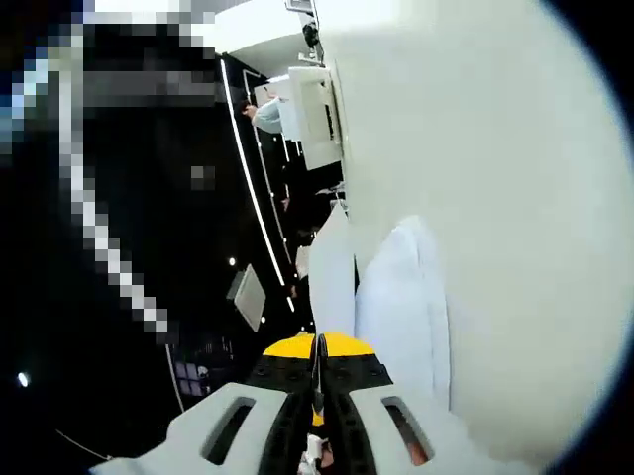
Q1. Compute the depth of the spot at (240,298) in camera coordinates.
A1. Looks like 305.1 cm.

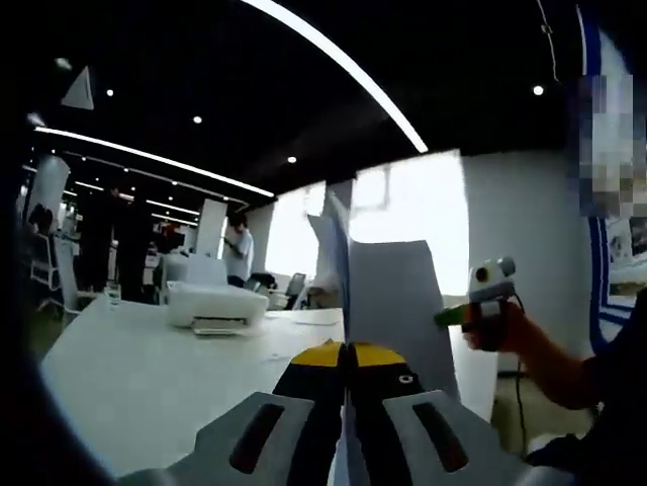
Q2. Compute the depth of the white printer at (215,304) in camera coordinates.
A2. Looks like 67.9 cm.

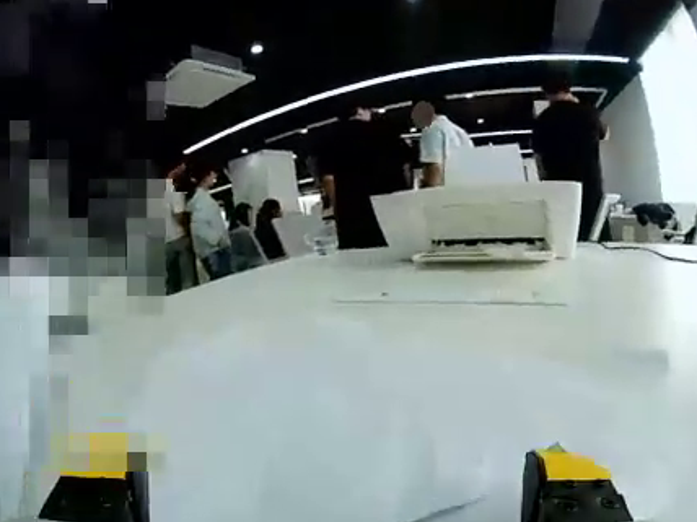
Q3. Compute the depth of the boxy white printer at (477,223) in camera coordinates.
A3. Looks like 64.6 cm.

